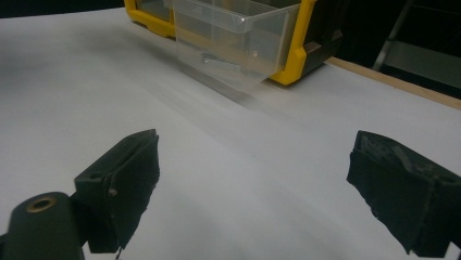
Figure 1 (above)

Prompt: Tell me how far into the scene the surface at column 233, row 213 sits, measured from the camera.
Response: That's 0.170 m.

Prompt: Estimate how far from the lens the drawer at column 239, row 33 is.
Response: Roughly 0.212 m.

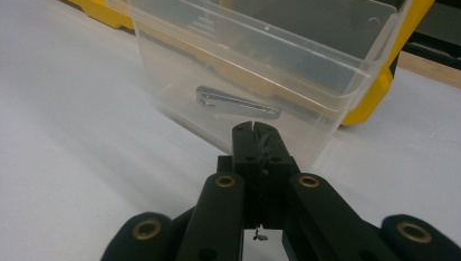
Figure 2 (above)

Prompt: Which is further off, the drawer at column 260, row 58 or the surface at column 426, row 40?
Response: The more distant is the surface at column 426, row 40.

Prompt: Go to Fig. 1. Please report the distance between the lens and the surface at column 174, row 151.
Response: Roughly 0.213 m.

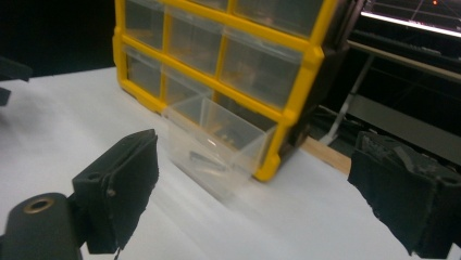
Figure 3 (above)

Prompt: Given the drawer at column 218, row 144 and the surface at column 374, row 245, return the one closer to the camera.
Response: The drawer at column 218, row 144 is closer.

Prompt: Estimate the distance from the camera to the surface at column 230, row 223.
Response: About 0.298 m from the camera.

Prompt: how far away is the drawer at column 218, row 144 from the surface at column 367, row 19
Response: Estimated: 1.444 m.

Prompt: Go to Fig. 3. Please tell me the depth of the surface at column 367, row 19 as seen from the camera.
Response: Its depth is about 1.299 m.

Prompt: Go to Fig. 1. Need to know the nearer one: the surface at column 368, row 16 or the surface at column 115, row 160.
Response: Going with the surface at column 115, row 160.

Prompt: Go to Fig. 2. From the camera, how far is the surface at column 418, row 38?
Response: 1.285 m or so.

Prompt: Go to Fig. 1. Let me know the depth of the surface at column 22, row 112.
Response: Maybe 0.239 m.

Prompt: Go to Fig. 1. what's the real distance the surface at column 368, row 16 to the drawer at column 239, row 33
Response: About 1.476 m.

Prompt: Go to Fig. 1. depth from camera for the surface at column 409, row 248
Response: I'd say 0.066 m.

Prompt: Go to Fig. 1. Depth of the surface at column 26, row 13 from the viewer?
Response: 0.470 m.

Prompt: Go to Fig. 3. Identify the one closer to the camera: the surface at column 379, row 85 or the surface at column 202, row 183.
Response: Pretty sure it's the surface at column 202, row 183.

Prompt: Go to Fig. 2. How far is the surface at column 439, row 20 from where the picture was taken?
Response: It's 1.195 m away.

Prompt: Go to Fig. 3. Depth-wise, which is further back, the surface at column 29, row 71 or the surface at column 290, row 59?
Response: The farther one is the surface at column 29, row 71.

